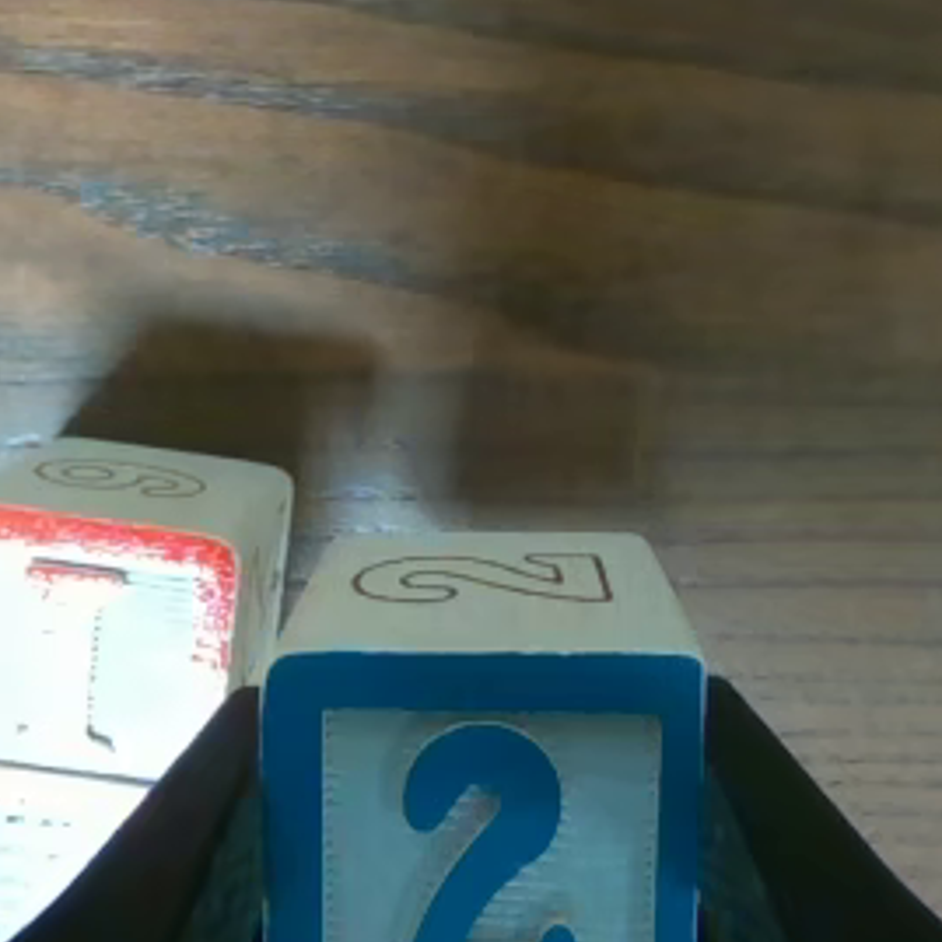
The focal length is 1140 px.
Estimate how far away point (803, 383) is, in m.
0.132
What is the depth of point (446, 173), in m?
0.130
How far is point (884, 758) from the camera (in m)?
0.138
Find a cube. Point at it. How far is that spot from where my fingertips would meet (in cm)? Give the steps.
Where the fingertips would meet: pixel (459, 775), depth ≈ 9.5 cm
Cube: pixel (485, 691), depth ≈ 7.6 cm
Forward = object depth - fingertip depth = 7.6 - 9.5 = -1.9 cm
Right of the fingertips ≈ 0.2 cm
Down from the fingertips ≈ -1.3 cm
Distance = √(forward² + right² + down²) = √((-1.9)² + 0.2² + (-1.3)²) = 2.3 cm
